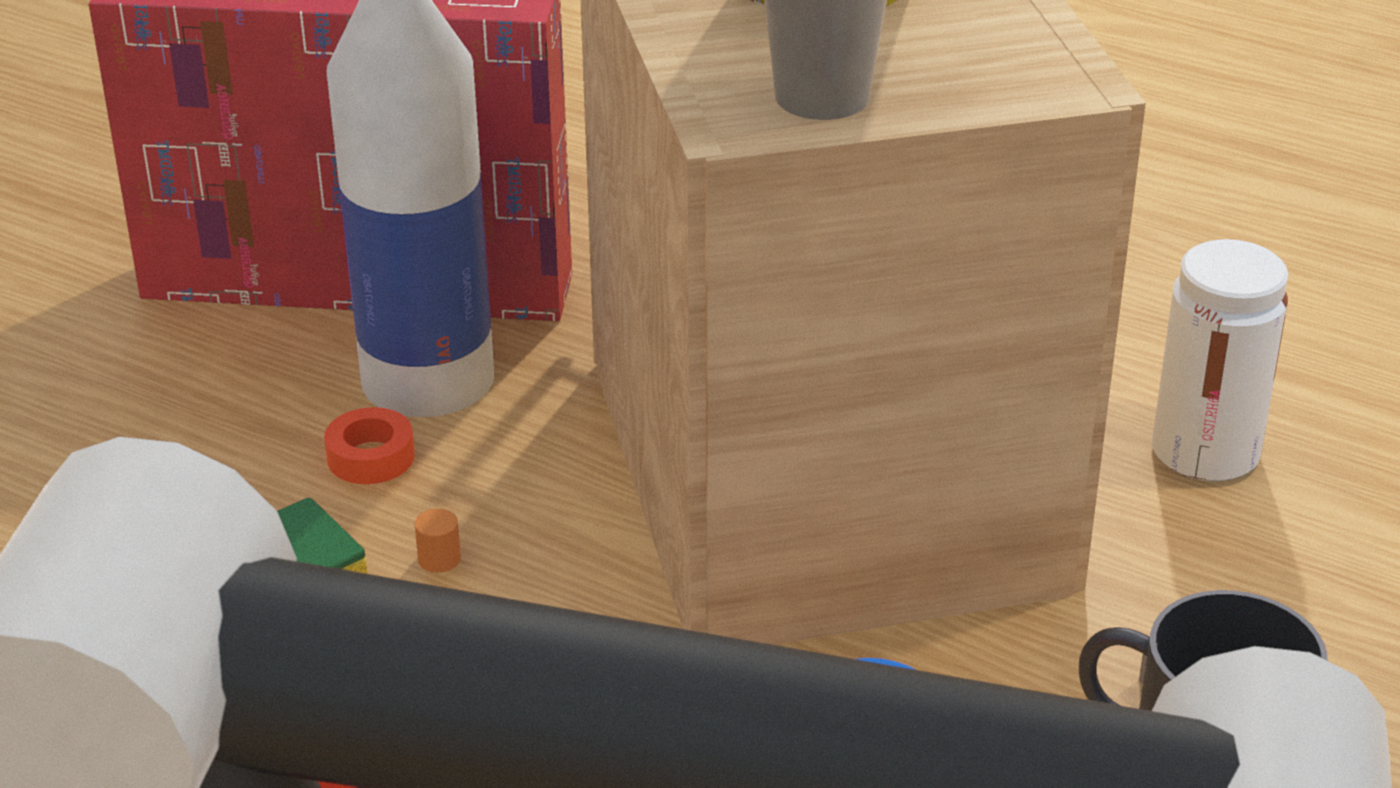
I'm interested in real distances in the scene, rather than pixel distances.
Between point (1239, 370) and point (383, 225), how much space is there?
1.726 feet

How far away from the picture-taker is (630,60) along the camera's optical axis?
1.26 meters

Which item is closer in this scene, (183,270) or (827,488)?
(827,488)

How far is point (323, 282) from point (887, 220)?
54.8 cm

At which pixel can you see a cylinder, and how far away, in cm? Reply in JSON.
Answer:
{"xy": [437, 540], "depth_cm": 137.5}

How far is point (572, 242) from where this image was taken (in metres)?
1.68

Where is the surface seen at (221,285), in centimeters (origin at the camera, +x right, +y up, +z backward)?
(-33.0, 7.5, -161.2)

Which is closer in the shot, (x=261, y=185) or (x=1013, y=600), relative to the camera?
(x=1013, y=600)

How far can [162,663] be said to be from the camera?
631 mm

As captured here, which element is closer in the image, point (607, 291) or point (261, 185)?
point (607, 291)

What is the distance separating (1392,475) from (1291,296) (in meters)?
0.20

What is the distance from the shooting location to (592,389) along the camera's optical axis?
1538mm

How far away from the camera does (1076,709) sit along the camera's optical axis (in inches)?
29.03

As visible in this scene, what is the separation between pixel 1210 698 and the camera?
771 millimetres

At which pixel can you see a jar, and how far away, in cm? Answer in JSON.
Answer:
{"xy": [1220, 360], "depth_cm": 139.7}

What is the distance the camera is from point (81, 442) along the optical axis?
1.49 m

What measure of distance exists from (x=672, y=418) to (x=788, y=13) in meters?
0.26

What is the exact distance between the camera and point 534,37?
4.833 ft

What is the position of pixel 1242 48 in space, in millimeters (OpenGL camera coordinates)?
(446, 284, -1918)
